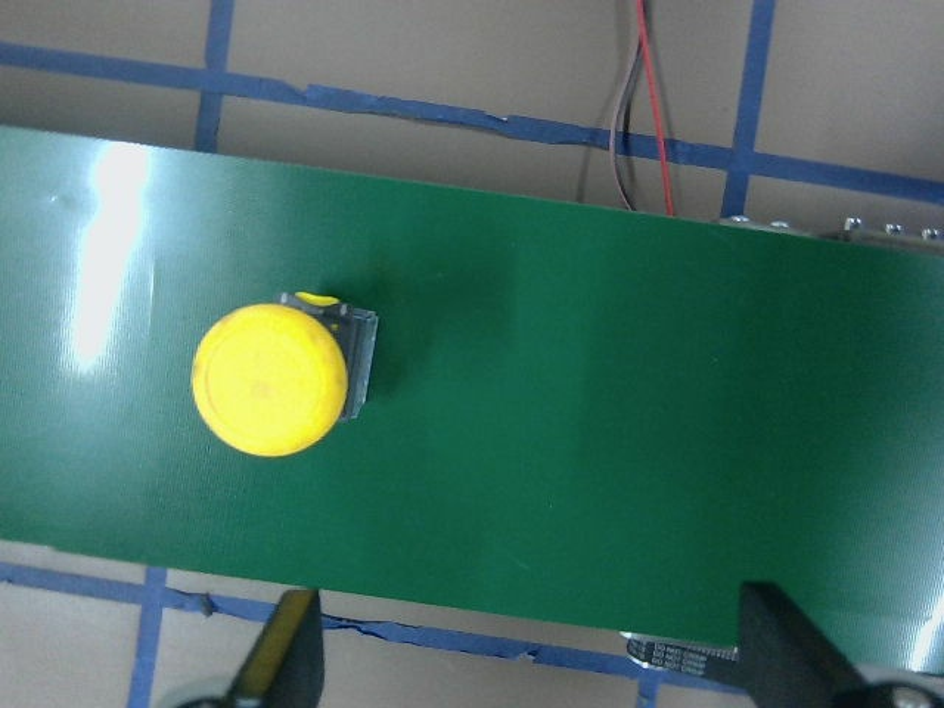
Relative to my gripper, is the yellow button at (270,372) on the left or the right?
Left.
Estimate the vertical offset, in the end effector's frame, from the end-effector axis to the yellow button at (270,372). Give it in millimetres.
Up: 49 mm.
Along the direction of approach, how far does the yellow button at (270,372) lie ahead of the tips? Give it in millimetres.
32 mm.
